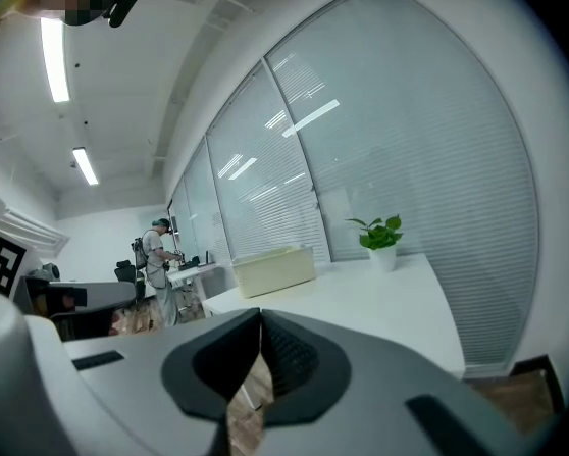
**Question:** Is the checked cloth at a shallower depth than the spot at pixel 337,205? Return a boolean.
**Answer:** I can't see the checked cloth here.

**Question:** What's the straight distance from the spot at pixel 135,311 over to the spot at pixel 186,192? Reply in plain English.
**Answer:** Straight-line distance, the spot at pixel 135,311 to the spot at pixel 186,192: 269.2 centimeters.

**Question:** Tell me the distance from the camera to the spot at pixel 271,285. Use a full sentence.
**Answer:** The distance from the camera to the spot at pixel 271,285 is 57.2 centimeters.

